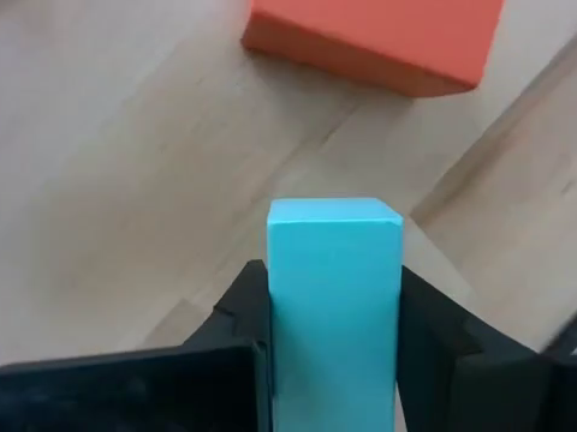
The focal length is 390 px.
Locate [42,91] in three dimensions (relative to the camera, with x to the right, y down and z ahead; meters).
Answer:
(-0.065, -0.033, 0.106)

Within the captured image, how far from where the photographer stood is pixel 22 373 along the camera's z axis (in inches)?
1.42

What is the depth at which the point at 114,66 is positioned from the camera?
0.355 feet

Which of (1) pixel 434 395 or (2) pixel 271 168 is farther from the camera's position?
(2) pixel 271 168

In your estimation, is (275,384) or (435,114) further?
(435,114)

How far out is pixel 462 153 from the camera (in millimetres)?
135

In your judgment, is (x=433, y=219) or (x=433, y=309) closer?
(x=433, y=309)

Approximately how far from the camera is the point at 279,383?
88 millimetres

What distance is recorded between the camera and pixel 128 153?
113 mm

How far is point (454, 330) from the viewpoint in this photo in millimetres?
68

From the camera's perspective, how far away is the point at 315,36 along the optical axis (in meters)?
0.091

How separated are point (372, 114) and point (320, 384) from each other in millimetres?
83

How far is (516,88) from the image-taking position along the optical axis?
0.439 ft

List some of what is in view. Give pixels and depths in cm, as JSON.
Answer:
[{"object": "cyan rectangular block", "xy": [333, 299], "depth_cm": 8.5}, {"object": "red-orange rectangular block", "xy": [375, 35], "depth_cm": 9.1}]

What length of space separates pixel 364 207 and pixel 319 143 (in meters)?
0.036

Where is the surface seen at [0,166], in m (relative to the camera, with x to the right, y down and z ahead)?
(-0.077, -0.013, 0.108)

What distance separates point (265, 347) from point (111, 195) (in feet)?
0.229

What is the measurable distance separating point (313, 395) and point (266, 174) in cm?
6.5
